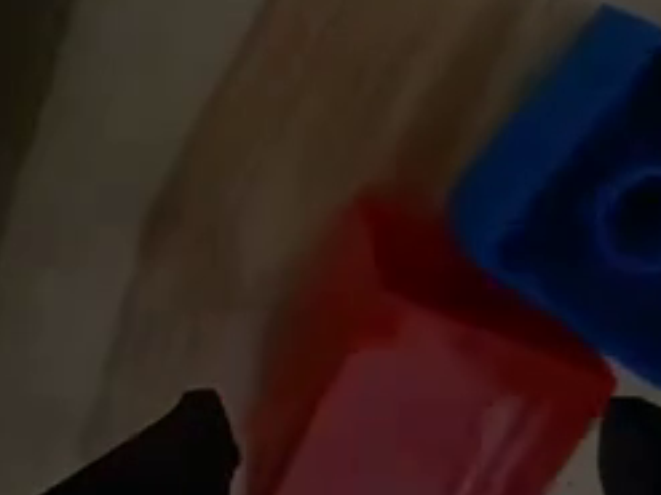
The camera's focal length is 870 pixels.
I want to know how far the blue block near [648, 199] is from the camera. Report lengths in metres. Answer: 0.096
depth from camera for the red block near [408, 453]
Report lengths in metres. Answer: 0.094
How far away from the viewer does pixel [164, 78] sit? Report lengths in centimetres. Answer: 11.1
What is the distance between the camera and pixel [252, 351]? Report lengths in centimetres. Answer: 12.6
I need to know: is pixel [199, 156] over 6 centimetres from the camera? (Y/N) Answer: Y
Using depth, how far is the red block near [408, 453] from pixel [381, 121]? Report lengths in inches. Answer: 1.7
